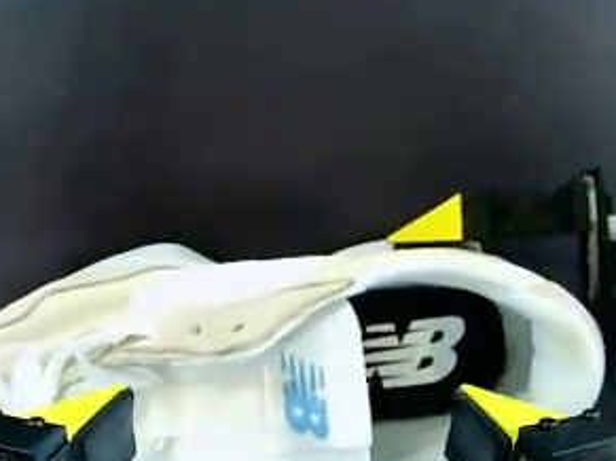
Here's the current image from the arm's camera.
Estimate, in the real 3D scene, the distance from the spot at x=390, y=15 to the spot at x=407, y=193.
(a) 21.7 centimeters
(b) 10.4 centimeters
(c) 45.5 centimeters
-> (b) 10.4 centimeters
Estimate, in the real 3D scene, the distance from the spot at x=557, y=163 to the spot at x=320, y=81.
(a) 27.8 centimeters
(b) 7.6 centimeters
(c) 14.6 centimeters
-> (c) 14.6 centimeters
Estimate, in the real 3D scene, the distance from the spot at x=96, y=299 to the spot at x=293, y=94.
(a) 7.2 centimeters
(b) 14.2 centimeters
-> (b) 14.2 centimeters
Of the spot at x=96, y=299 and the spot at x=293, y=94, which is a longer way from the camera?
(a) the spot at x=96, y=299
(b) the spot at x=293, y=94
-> (b) the spot at x=293, y=94
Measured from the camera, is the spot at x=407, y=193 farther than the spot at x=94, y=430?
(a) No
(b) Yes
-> (b) Yes
